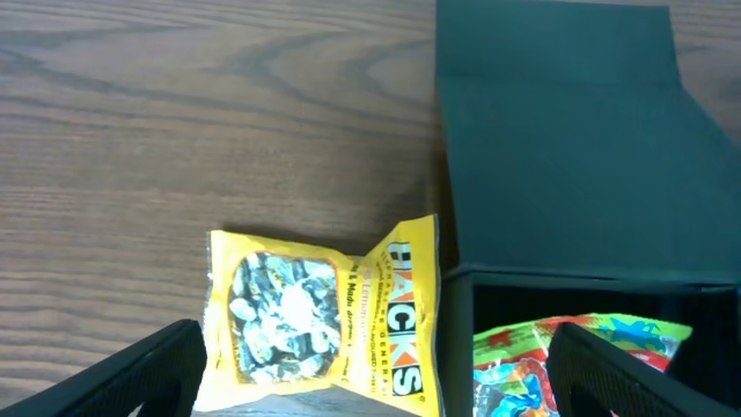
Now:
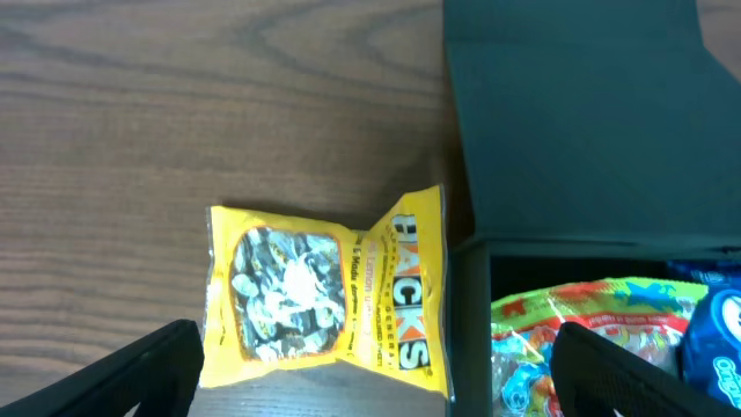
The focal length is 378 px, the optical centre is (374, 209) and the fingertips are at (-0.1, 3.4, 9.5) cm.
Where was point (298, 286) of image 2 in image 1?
[295, 311]
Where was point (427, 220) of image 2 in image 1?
[422, 248]
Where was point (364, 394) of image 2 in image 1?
out of view
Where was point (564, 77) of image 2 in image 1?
[549, 113]
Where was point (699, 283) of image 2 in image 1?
[684, 324]
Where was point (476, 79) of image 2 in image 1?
[464, 114]
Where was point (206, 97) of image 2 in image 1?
[210, 124]
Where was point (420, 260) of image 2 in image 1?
[414, 286]
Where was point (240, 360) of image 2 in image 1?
[235, 384]
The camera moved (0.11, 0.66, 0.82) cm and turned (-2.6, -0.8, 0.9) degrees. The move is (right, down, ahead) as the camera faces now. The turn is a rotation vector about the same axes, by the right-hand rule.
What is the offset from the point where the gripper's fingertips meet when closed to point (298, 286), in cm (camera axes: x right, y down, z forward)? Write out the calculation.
In image 1: (295, 311)
Lens distortion: small
Without the rotation = (295, 311) rotated by (2.6, 0.8, -0.9) degrees = (303, 294)
Disparity in y = 294 - 286 = 8 px, too small to triangulate
Depth by eye ≈ 22.6 cm
Right of the camera = (x - centre x) * depth / focal length = (298 - 374) * 22.6 / 378 = -4.5 cm
Down from the camera = (y - centre y) * depth / focal length = (286 - 209) * 22.6 / 378 = 4.6 cm
Offset = (right, down, depth) - fingertips = (-4.5, 4.6, 22.6) - (-0.1, 3.4, 9.5) = (-4.4, 1.2, 13.1) cm
Between the fingers? no
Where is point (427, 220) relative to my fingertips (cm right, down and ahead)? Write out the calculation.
In image 1: (422, 248)
Lens distortion: small
Without the rotation = (422, 248) rotated by (2.6, 0.8, -0.9) degrees = (428, 230)
Disparity in y = 230 - 220 = 10 px
Pixels from centre = 230 - 209 = 21 px
Depth = (focal length * move down - pixels from centre * move ahead) / disparity = (378 * 0.66 - 21 * 0.82) / 10 = (249.48 - 17.22) / 10 = 232.26 / 10 = 23.2 cm
Right of the camera = (x - centre x) * depth / focal length = (427 - 374) * 23.2 / 378 = 3.3 cm
Down from the camera = (y - centre y) * depth / focal length = (220 - 209) * 23.2 / 378 = 0.7 cm
Offset = (right, down, depth) - fingertips = (3.3, 0.7, 23.2) - (-0.1, 3.4, 9.5) = (3.4, -2.7, 13.7) cm
Between the fingers? no
